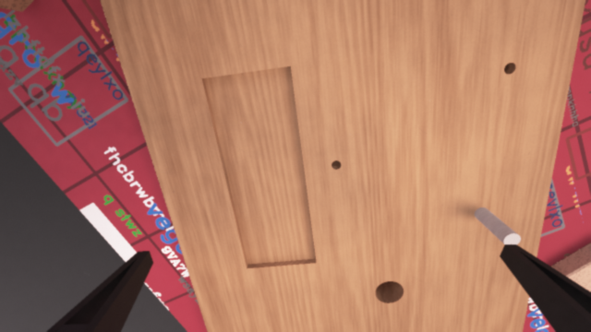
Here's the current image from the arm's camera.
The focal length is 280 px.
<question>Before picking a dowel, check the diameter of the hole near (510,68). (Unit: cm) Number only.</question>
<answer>0.4</answer>
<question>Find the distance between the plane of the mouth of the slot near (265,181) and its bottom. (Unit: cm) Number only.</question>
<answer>0.4</answer>
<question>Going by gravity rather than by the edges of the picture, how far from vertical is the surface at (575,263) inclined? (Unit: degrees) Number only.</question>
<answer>1</answer>
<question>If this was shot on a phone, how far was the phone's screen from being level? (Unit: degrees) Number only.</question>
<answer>20</answer>
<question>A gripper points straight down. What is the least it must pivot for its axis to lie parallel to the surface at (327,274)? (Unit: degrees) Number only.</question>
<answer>90</answer>
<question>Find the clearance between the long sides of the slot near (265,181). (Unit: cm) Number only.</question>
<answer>3.8</answer>
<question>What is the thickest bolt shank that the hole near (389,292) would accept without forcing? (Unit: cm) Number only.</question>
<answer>1.5</answer>
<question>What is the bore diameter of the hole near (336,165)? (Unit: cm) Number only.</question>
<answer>0.4</answer>
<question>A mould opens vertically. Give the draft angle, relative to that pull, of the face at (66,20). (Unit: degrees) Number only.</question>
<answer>90</answer>
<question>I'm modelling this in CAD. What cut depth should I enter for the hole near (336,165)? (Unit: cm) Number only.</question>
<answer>0.4</answer>
